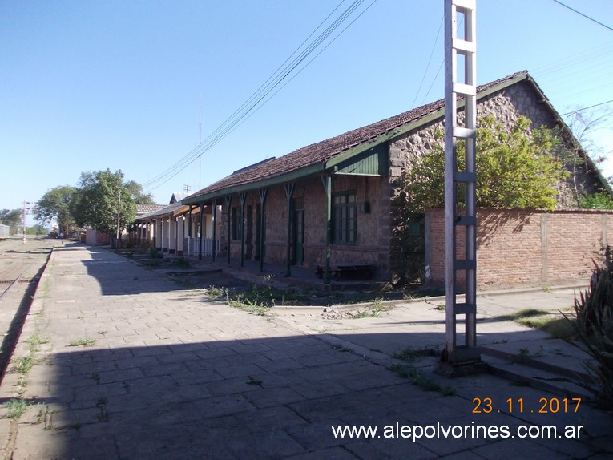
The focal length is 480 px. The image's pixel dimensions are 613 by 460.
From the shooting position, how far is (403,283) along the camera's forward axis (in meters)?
12.2

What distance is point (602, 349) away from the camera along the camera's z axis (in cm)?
361

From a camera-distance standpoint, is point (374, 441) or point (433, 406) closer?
point (374, 441)

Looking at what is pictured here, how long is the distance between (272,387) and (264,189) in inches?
425

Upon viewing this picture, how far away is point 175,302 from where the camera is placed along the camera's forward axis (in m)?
10.9

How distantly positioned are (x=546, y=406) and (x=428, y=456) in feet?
5.19

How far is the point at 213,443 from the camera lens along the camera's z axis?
3566 millimetres

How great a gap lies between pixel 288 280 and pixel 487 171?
5868 millimetres

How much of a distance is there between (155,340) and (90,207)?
40730 mm

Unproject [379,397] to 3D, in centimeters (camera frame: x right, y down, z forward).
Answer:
(69, 159, 457)

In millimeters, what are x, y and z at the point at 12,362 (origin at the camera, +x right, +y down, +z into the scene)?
(-3478, 1569, 5669)

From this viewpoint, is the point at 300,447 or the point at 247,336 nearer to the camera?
the point at 300,447

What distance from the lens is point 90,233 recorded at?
211 ft

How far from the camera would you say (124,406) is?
4303 mm

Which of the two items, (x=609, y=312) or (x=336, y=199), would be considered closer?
(x=609, y=312)

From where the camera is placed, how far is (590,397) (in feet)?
14.1

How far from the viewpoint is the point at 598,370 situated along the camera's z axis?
3769 millimetres

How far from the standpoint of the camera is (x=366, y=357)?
6.01m

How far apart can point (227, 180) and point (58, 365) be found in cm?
1864

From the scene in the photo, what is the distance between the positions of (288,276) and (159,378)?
838cm

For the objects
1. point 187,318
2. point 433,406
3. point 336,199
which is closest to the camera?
point 433,406

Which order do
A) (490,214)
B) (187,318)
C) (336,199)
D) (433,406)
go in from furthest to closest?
(336,199) > (490,214) > (187,318) > (433,406)

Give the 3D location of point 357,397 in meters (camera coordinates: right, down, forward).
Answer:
(0.49, 1.59, 4.57)
